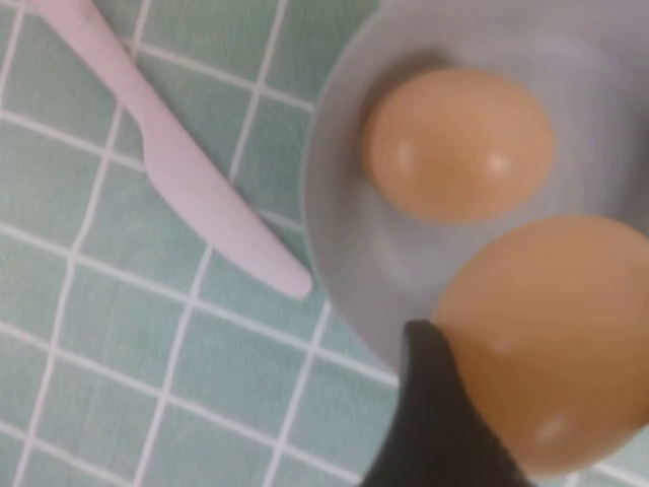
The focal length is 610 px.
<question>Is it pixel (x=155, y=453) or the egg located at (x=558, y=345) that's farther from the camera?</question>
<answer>Pixel (x=155, y=453).</answer>
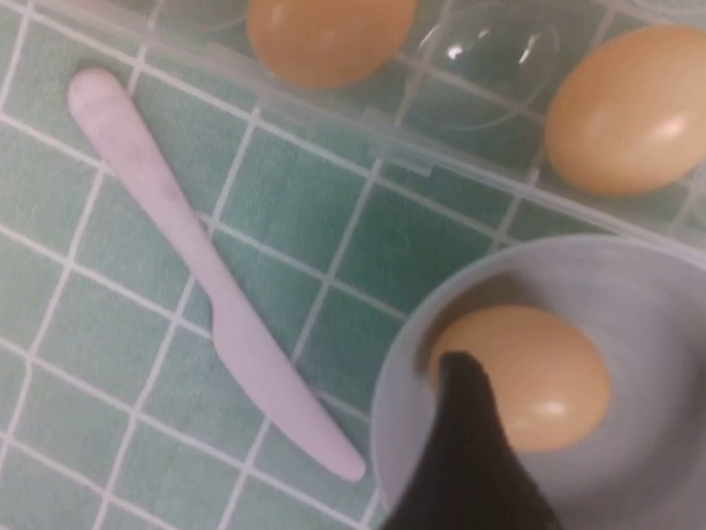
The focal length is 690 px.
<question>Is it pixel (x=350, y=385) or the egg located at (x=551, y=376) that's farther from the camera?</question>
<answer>Pixel (x=350, y=385).</answer>
